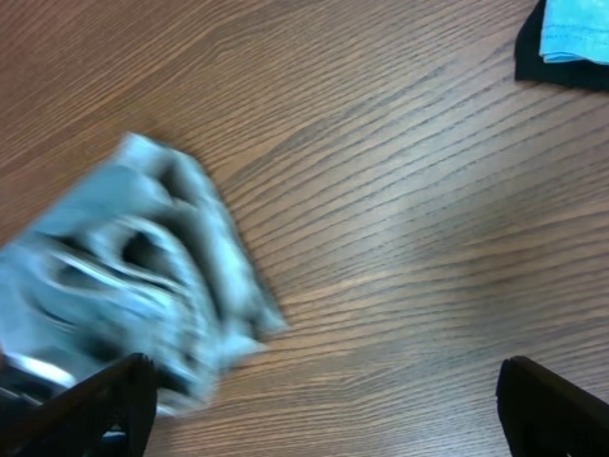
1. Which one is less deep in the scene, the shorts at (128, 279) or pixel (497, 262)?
pixel (497, 262)
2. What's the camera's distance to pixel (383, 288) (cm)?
approx. 30.3 centimeters
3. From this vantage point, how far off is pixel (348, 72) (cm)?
approx. 29.5 centimeters
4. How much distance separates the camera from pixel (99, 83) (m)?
approx. 0.374 meters
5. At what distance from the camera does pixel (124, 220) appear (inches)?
approx. 13.1 inches
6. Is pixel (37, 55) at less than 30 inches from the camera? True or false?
true
